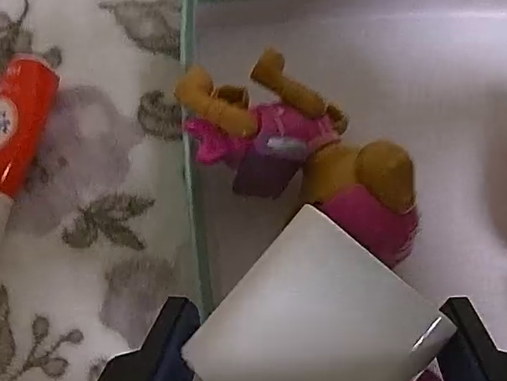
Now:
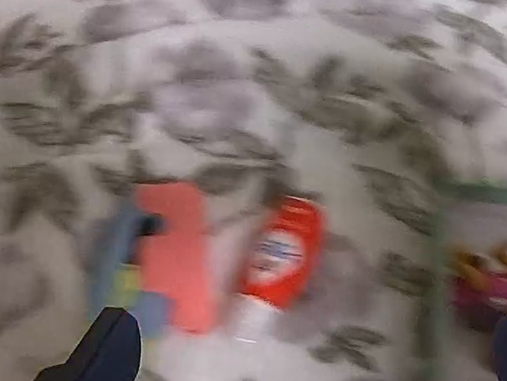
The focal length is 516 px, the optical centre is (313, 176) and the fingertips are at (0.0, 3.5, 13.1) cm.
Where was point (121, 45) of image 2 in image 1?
out of view
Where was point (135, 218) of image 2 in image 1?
out of view
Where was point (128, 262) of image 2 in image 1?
out of view
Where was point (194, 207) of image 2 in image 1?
out of view
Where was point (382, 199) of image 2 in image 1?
[133, 34]
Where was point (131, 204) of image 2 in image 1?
out of view
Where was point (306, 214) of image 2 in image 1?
[19, 72]
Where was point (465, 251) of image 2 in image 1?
[212, 81]
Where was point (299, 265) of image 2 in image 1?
[11, 133]
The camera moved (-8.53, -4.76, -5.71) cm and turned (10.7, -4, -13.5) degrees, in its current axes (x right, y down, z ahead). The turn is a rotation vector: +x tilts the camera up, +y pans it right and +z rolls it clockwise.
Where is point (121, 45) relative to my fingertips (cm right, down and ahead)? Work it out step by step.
Match in image 1: out of view, so can't triangulate
Estimated depth ≈ 28.8 cm
Right of the camera ≈ -11.5 cm
Down from the camera ≈ -7.9 cm
From the fingertips = (right, down, depth) − fingertips = (-11.5, -7.9, 28.8) − (0.0, 3.5, 13.1) = (-11.5, -11.4, 15.7) cm
If I closed now, would that point be between the fingertips? no
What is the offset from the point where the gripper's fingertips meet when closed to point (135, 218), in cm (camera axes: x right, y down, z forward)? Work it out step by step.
Match in image 1: out of view, so can't triangulate
Estimated depth ≈ 23.0 cm
Right of the camera ≈ -8.3 cm
Down from the camera ≈ 2.0 cm
From the fingertips = (right, down, depth) − fingertips = (-8.3, 2.0, 23.0) − (0.0, 3.5, 13.1) = (-8.3, -1.5, 9.9) cm
If I closed now, would that point be between the fingertips? no
